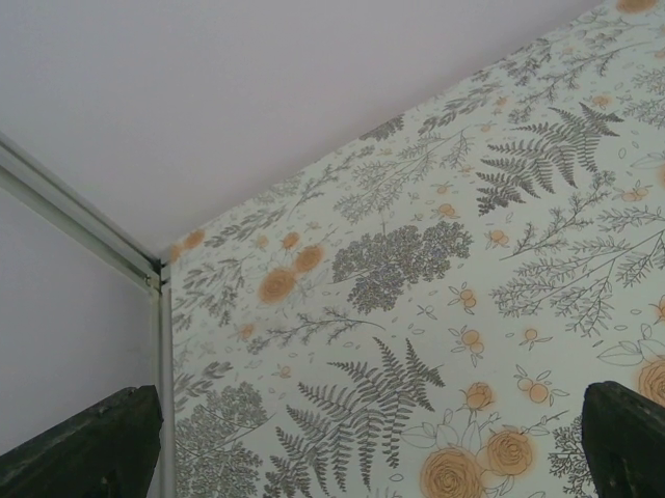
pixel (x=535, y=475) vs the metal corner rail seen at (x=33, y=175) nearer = pixel (x=535, y=475)
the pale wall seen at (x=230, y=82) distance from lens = 46.9cm
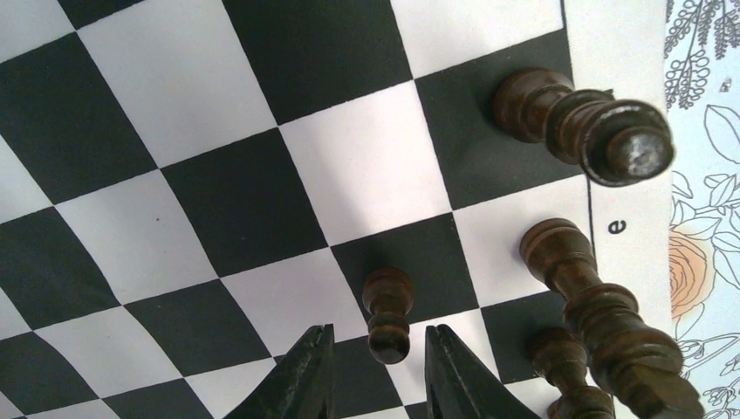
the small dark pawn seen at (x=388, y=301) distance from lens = 10.7cm
